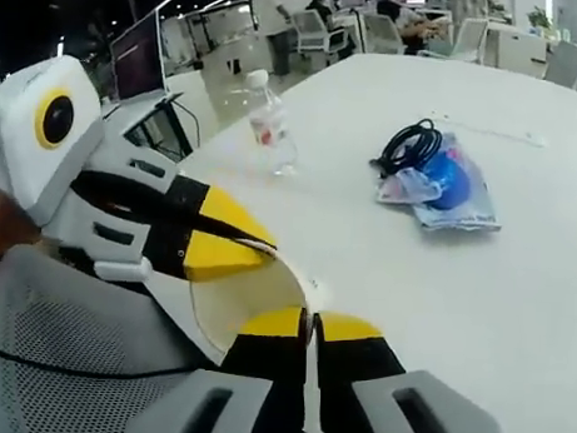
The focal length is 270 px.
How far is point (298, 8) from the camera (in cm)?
282.8
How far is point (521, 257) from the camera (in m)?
0.238
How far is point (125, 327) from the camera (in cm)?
20.6
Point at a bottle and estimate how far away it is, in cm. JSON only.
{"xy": [268, 118], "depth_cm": 38.6}
